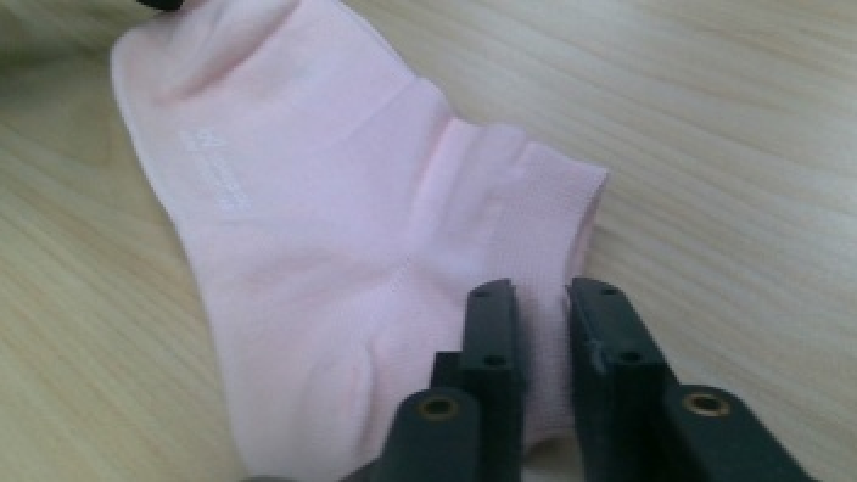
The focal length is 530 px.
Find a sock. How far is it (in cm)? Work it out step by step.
Pixel: (354, 203)
Edges: (197, 279), (559, 153)
Size in pixels = sqrt((559 - 197)**2 + (279 - 153)**2) = 383 px
Physical size ~ 9.0 cm
Distance from the camera = focal length * physical size / size in pixels = 530 * 9.0 / 383 = 12.5 cm
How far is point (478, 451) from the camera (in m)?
0.06
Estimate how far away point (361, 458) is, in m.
0.09
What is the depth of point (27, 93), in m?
0.17
